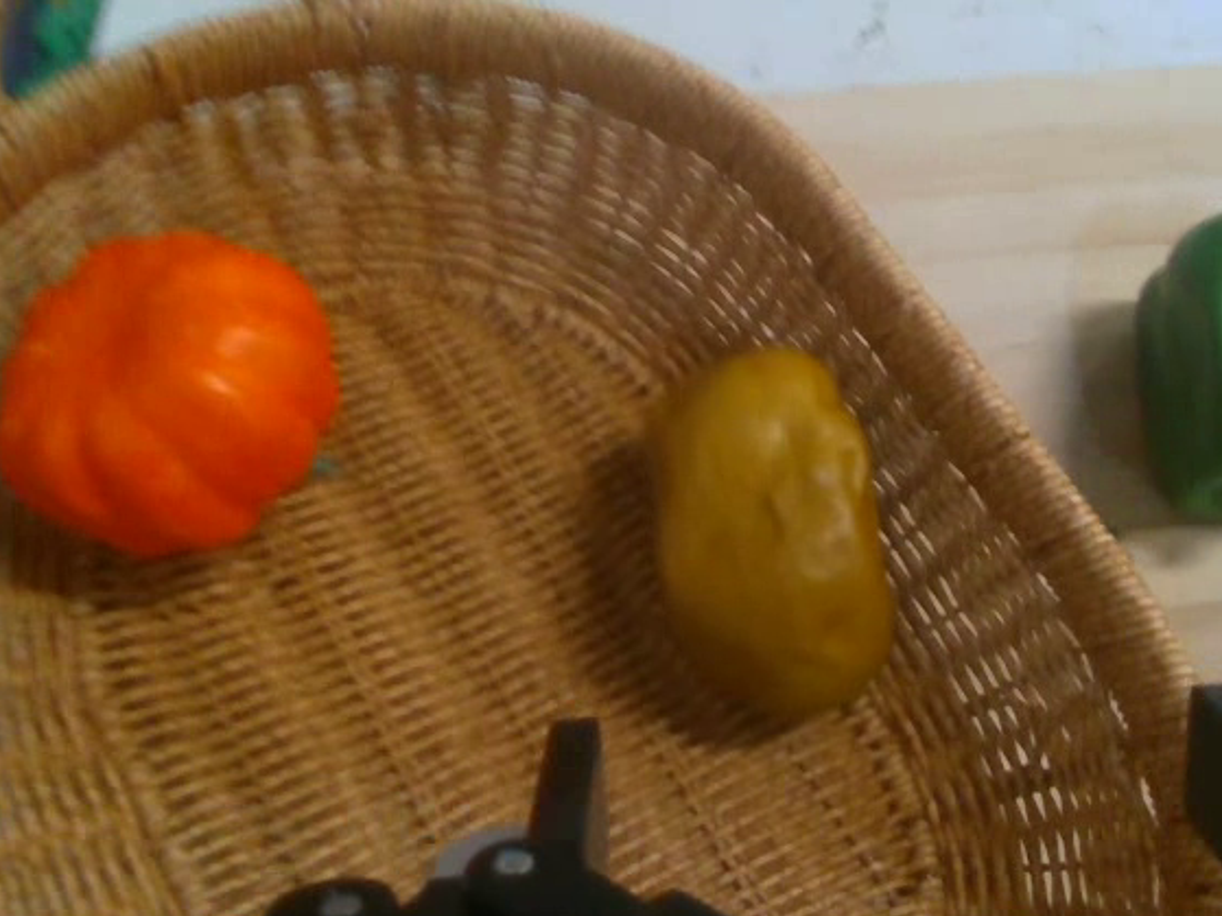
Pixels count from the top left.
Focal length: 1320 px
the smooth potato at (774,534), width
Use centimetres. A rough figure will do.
That'd be about 5 cm.
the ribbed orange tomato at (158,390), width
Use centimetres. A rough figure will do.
That'd be about 8 cm.
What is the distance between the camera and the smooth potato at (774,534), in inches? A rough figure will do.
The camera is 12 in from the smooth potato at (774,534).
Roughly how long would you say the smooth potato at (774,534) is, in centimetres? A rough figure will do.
I'd guess 9 cm.
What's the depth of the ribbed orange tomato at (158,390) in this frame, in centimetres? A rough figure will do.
Estimated at 31 cm.
